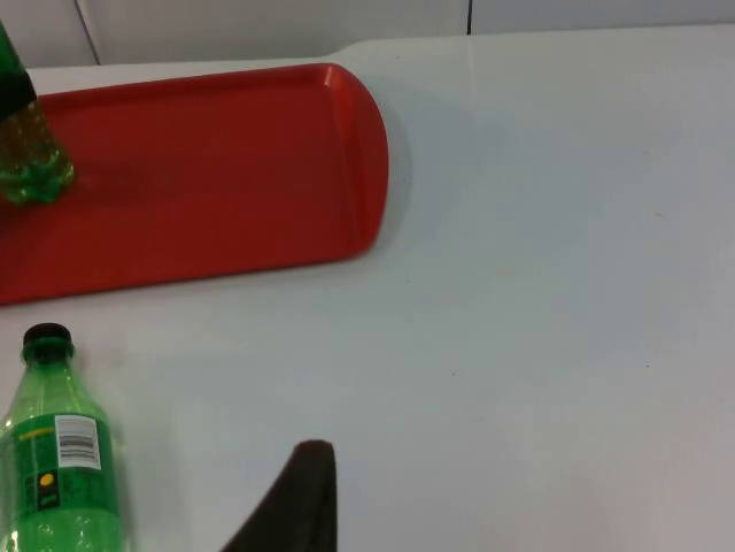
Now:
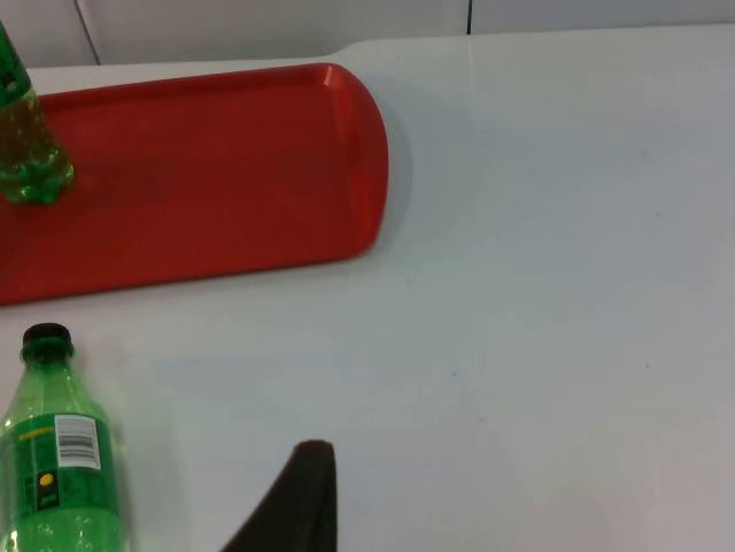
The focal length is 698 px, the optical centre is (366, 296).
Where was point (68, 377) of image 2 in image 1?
[68, 377]
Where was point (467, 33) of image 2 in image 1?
[467, 33]
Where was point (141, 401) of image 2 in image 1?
[141, 401]
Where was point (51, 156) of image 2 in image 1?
[52, 157]
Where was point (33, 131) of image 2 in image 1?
[34, 131]
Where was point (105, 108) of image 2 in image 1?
[105, 108]
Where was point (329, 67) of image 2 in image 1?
[329, 67]
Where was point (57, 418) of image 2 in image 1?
[58, 418]
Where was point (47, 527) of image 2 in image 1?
[48, 527]
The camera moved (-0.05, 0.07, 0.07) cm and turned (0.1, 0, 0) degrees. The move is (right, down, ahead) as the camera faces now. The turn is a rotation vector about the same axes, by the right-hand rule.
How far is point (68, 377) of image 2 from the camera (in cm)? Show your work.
Match in image 1: (68, 377)
Lens distortion: small
With the camera's turn undone = (68, 377) rotated by (-0.1, 0, 0) degrees = (68, 378)
Shift in y = 378 - 377 = 1 px, too small to triangulate
Estimated depth: about 43.1 cm
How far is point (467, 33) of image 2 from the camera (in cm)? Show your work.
Match in image 1: (467, 33)
Lens distortion: small
With the camera's turn undone = (467, 33) rotated by (-0.1, 0, 0) degrees = (467, 34)
Shift in y = 34 - 33 = 1 px, too small to triangulate
Estimated depth: about 72.8 cm
